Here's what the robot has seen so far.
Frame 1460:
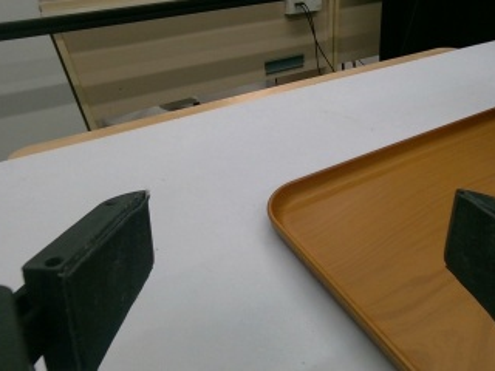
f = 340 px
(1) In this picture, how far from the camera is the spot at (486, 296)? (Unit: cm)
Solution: 8.1 cm
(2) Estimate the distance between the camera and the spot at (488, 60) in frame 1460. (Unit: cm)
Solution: 49.1 cm
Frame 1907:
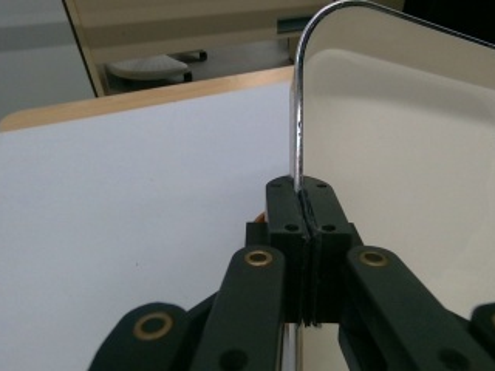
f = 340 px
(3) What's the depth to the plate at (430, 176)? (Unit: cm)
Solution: 18.2 cm
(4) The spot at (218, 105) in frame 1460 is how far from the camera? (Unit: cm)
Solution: 50.1 cm
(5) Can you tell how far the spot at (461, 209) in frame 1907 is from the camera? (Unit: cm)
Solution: 18.2 cm
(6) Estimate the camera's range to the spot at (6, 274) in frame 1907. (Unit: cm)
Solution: 22.5 cm
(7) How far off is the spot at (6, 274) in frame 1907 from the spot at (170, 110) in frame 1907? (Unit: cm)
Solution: 22.9 cm
